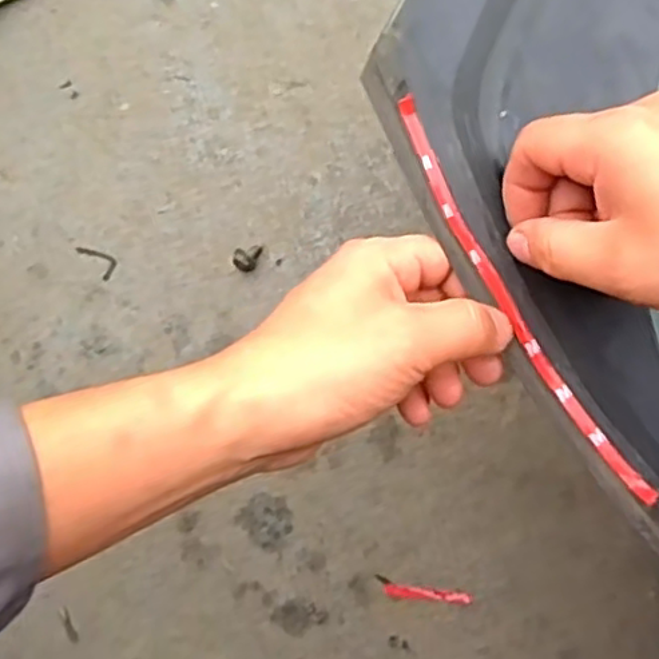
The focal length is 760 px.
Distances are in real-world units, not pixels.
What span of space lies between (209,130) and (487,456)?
32.9cm

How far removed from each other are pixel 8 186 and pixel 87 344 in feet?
0.478

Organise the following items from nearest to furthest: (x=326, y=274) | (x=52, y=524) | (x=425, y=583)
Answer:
(x=52, y=524)
(x=326, y=274)
(x=425, y=583)

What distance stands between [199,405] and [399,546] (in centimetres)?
33.0

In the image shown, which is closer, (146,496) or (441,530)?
(146,496)

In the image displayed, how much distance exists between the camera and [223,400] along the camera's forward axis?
0.267 meters

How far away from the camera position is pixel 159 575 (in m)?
0.563

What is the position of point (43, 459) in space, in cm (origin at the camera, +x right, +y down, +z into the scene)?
(-8.7, 3.8, 24.3)

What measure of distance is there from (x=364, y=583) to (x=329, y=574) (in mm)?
25

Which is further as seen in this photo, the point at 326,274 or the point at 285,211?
the point at 285,211

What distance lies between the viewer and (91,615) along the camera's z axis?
0.565 metres

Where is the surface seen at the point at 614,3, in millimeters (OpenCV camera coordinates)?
(132, -150, 331)

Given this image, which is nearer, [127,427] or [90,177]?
[127,427]

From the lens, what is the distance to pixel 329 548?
561 mm

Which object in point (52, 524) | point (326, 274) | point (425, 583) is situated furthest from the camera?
point (425, 583)

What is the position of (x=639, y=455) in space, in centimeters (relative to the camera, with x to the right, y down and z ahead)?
(12.5, 4.9, 31.6)

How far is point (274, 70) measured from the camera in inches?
23.97

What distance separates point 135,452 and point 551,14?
9.91 inches

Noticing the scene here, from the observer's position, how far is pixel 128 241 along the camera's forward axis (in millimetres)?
593

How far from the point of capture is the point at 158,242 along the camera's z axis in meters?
0.594

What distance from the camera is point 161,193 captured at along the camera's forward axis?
0.599 metres

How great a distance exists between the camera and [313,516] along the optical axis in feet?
1.845

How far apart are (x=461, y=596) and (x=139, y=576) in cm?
22.2
